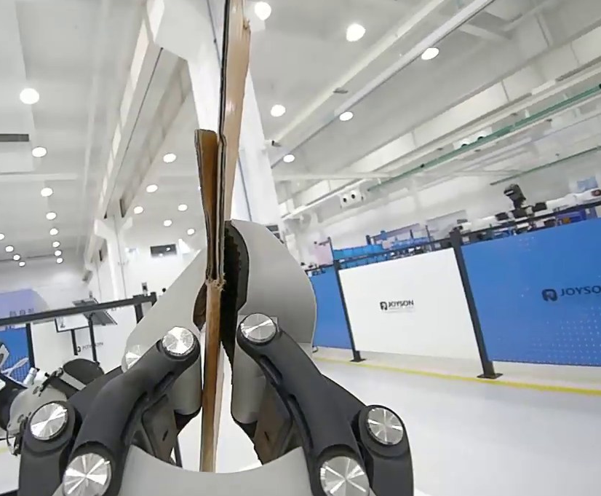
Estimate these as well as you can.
Pixel column 348, row 219 and pixel column 418, row 296: which is further from the camera? -> Pixel column 348, row 219.
What distance is pixel column 172, row 22 from the camera at? [cm] -> Roughly 261 centimeters.
I need to know if pixel column 158, row 436 is closer than 4 centimeters to the camera. -> Nope.
